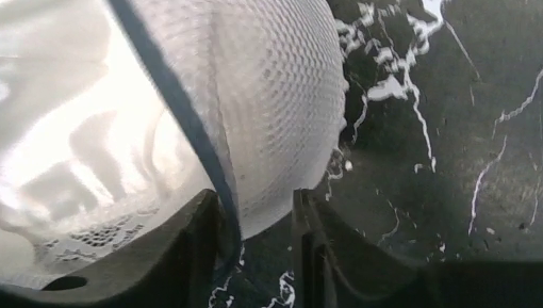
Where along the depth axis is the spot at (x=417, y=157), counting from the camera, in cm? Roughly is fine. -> I'd estimate 23 centimeters.
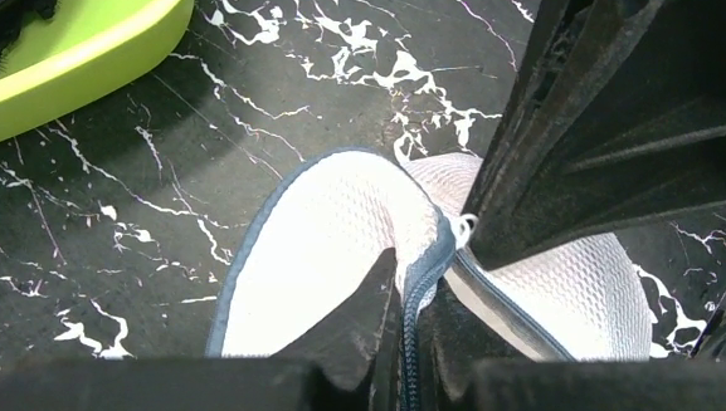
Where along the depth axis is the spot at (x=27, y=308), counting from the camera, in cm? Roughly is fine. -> I'd estimate 28 centimeters.
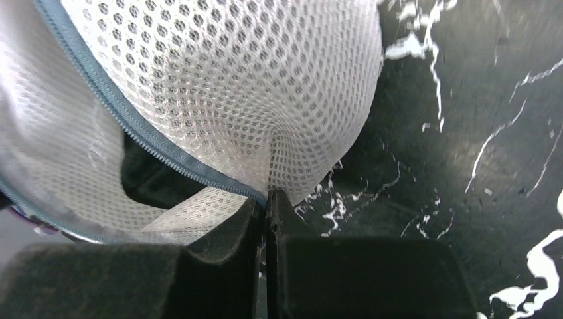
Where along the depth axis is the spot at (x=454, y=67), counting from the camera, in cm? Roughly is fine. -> I'd estimate 14 centimeters.
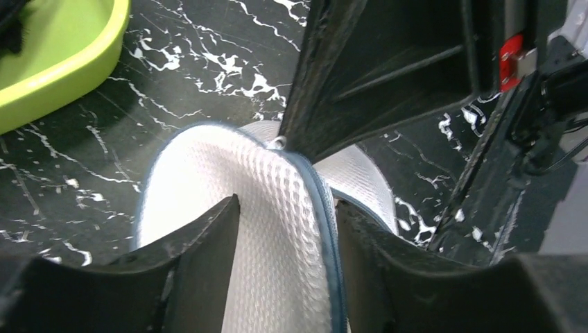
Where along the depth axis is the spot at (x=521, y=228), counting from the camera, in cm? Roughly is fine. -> I'd estimate 35 centimeters.
